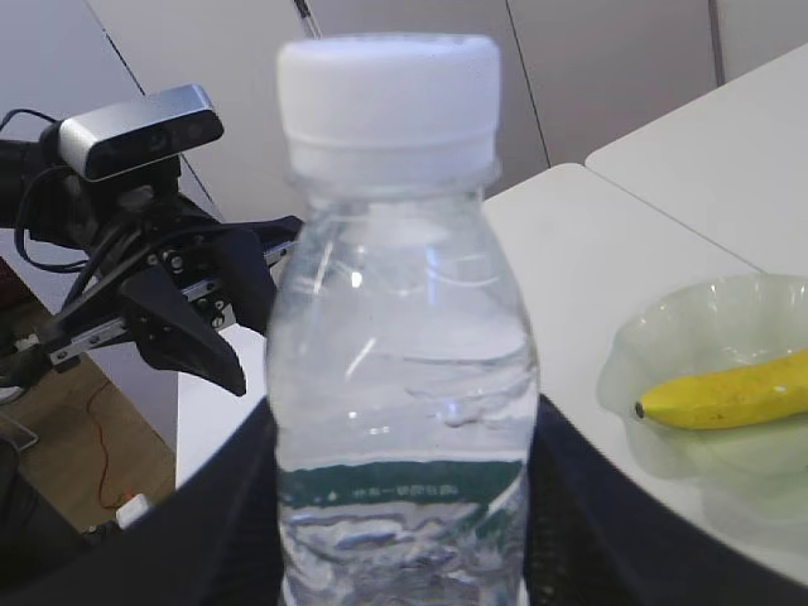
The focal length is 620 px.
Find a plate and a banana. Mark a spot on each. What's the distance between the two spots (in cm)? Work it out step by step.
Plate: pixel (657, 342), depth ≈ 52.3 cm
Banana: pixel (731, 395), depth ≈ 46.1 cm
Difference in the image plane ≈ 4.4 cm
Depth difference = 52.3 − 46.1 = 6.2 cm
Straight-line distance = √(difference in the image plane² + depth difference²) = √(4.4² + 6.2²) = 7.6 cm
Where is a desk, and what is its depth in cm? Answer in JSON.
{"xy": [606, 215], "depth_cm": 75.9}
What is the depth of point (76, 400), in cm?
256.1
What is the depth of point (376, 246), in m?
0.086
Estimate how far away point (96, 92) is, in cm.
126.8
